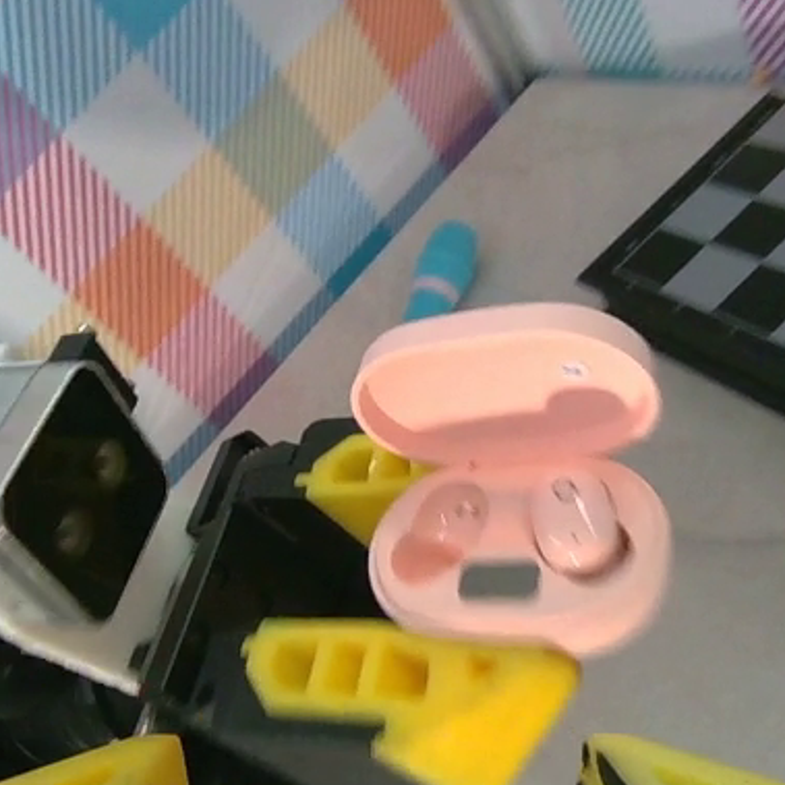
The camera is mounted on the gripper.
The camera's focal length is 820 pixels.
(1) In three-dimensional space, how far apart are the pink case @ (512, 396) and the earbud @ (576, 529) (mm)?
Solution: Best guess: 33 millimeters.
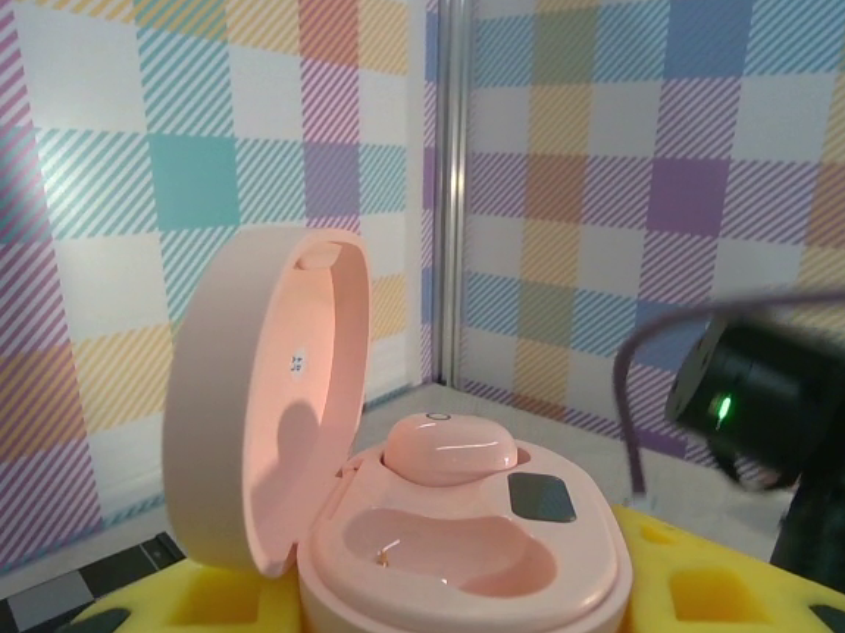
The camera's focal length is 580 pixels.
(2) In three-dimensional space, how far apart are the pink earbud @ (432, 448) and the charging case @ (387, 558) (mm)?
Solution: Best guess: 22 millimeters.
